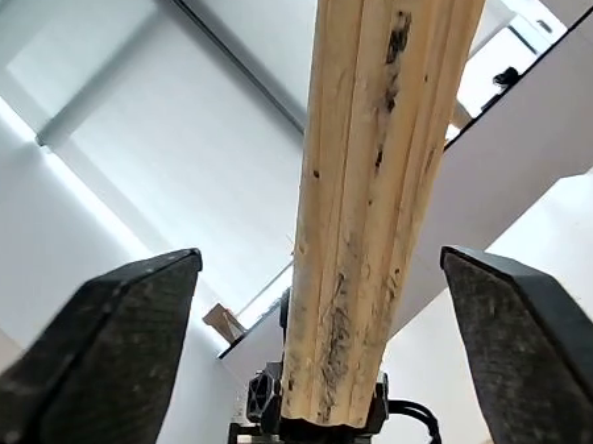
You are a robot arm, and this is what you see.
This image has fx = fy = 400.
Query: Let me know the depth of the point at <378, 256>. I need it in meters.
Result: Roughly 0.112 meters
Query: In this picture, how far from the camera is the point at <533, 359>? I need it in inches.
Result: Roughly 2.4 inches
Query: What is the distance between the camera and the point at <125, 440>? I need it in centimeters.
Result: Roughly 6.9 centimeters
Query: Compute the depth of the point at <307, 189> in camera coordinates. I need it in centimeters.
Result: Roughly 10.9 centimeters
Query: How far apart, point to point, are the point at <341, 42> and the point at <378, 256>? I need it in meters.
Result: Roughly 0.055 meters
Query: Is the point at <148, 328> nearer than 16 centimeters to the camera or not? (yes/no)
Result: Yes
